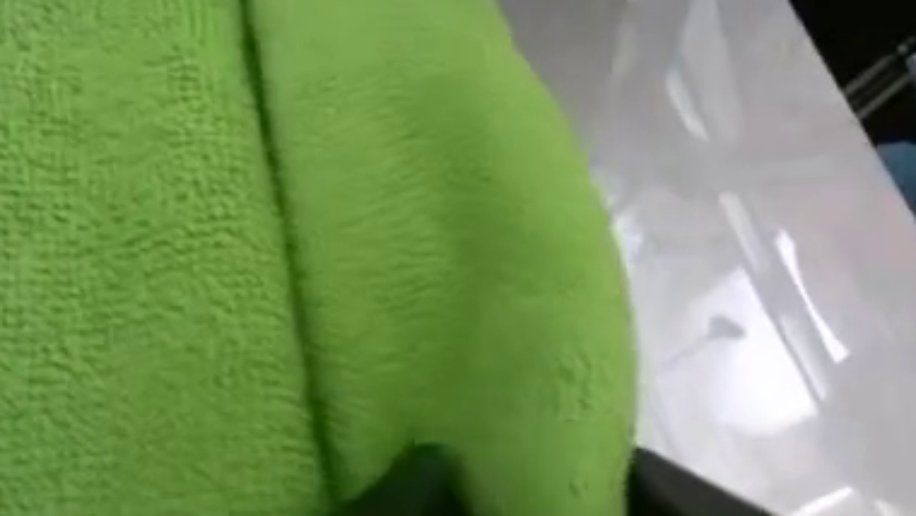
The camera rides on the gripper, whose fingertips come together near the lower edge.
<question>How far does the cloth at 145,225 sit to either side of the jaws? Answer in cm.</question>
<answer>5.2 cm left, approximately.</answer>
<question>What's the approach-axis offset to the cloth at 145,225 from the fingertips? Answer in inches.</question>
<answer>About 0.3 in.</answer>
